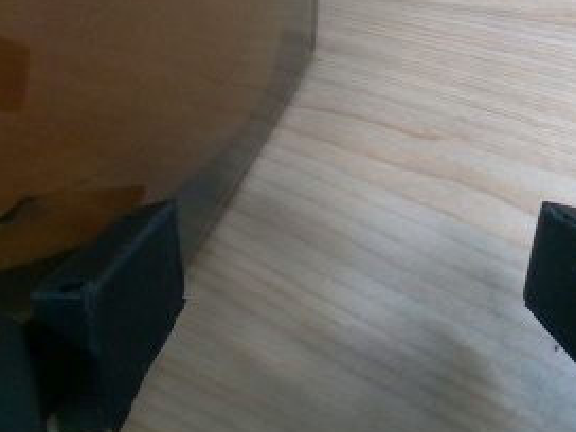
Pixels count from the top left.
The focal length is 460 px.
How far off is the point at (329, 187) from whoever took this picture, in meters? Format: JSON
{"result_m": 0.146}

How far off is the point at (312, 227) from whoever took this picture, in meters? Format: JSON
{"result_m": 0.139}

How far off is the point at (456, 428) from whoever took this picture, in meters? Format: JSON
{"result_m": 0.105}

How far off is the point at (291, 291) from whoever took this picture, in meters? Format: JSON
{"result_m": 0.128}

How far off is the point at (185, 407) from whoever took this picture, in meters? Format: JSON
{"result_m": 0.114}

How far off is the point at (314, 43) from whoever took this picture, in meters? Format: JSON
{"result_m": 0.183}

